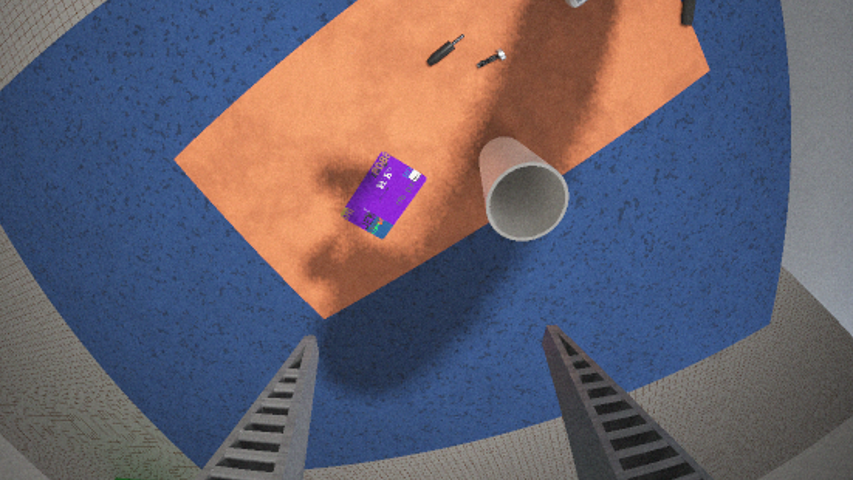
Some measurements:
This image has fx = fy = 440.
Given the wrist camera frame, should the end effector be moved up or down to point directly at the plug located at 688,6?
Options: up | down
up

How far forward of the tool tip is the plug located at 443,51, along the tool axis?
Options: 12.0 inches | 18.1 inches
12.0 inches

Could you tell me the side and height adjustment to line the gripper up with the plug located at 443,51?
Options: 1.4 inches right, then 1.7 inches down | 1.4 inches left, then 1.7 inches down | 1.4 inches left, then 1.7 inches up | 1.4 inches right, then 1.7 inches up
1.4 inches right, then 1.7 inches up

How much further along its pointing direction must the tool tip go to reach the level of the plug located at 688,6?
Options: 20.2 inches | 11.8 inches | 6.9 inches
11.8 inches

Find: distance between gripper tips and the card.
Options: 32.2 inches | 50.8 inches | 13.0 inches | 20.5 inches
13.0 inches

Is the bolt still farther away than 8.7 inches along the line the tool tip is pointing?
Options: Yes | No
Yes

